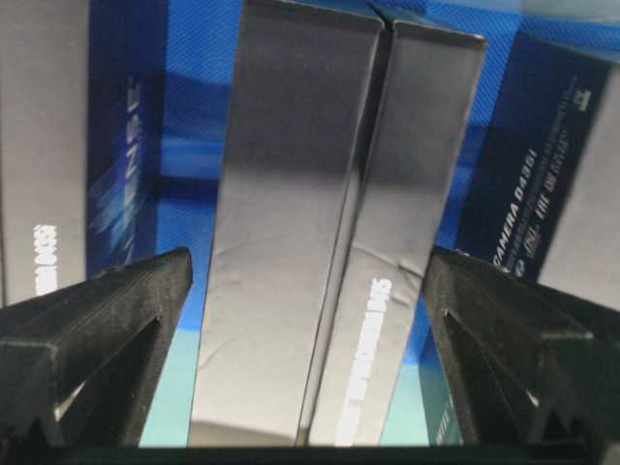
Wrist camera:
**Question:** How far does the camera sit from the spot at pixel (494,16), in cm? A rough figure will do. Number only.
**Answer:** 21

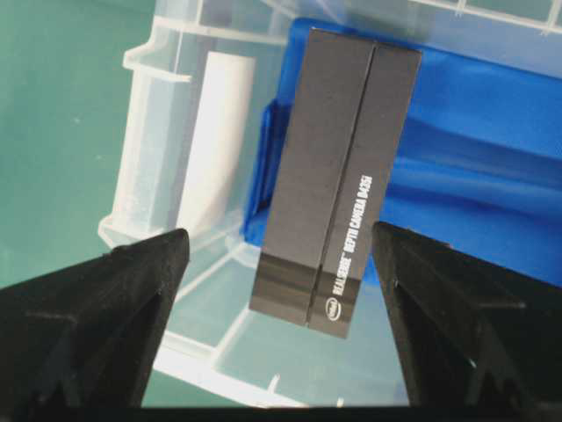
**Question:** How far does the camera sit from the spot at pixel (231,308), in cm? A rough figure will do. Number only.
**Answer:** 31

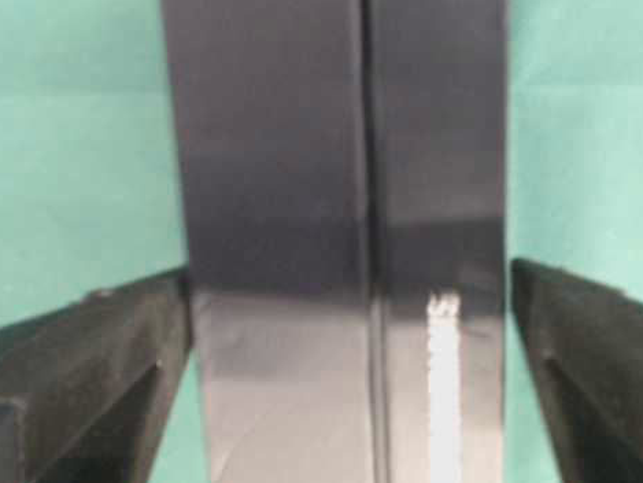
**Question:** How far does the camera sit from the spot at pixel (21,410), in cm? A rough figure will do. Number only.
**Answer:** 9

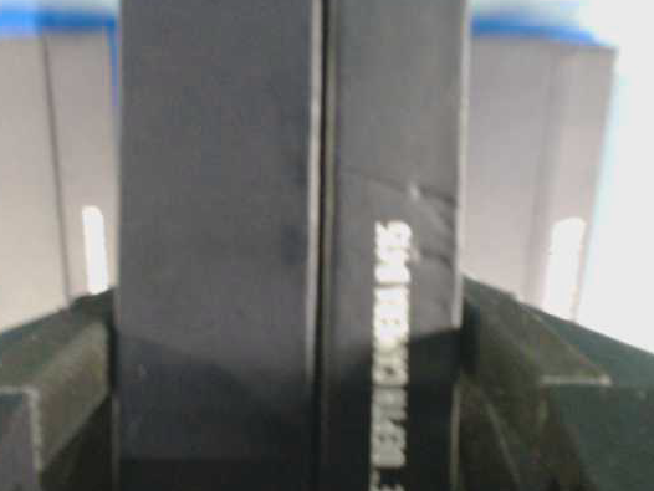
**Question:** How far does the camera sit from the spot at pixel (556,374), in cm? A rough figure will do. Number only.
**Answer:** 10

